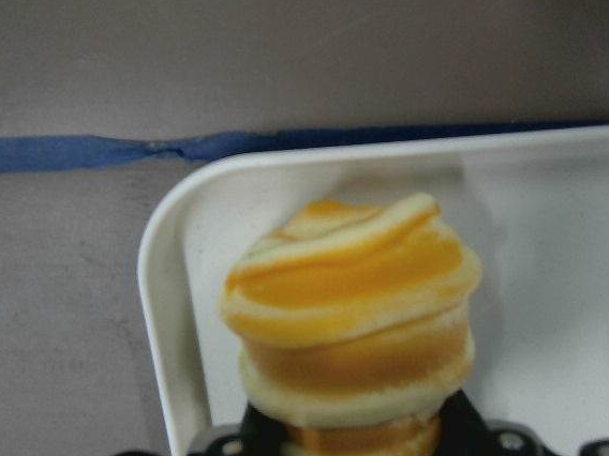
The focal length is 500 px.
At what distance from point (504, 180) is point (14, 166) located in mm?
139

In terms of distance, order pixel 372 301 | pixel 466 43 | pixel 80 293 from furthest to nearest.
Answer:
pixel 80 293 > pixel 466 43 > pixel 372 301

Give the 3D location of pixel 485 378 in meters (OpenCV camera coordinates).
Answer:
(0.057, 0.047, 0.156)

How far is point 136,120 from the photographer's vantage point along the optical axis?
5.44 inches

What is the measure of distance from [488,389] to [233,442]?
3.40 inches

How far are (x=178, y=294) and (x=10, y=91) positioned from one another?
0.238 ft

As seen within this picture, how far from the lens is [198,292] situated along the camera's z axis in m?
0.150

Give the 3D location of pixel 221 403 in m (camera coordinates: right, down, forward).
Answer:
(-0.026, 0.056, 0.161)

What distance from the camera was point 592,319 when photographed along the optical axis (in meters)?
0.150

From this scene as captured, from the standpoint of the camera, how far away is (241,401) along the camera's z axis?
160mm

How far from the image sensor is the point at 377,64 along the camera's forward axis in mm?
132

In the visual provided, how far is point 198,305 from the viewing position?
0.496 ft

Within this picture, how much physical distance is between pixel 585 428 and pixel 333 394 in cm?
10.3

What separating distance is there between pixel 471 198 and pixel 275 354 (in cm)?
7.1

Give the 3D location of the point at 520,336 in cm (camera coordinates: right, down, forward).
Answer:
(6.6, 3.3, 15.2)

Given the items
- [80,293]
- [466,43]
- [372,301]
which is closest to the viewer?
[372,301]

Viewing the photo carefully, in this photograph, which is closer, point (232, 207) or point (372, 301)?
point (372, 301)

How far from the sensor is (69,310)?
0.510 ft

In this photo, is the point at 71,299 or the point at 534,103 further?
the point at 71,299

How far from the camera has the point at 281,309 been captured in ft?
0.362

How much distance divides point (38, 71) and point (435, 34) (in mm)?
107

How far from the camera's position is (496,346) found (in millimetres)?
153

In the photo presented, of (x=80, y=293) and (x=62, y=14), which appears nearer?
(x=62, y=14)
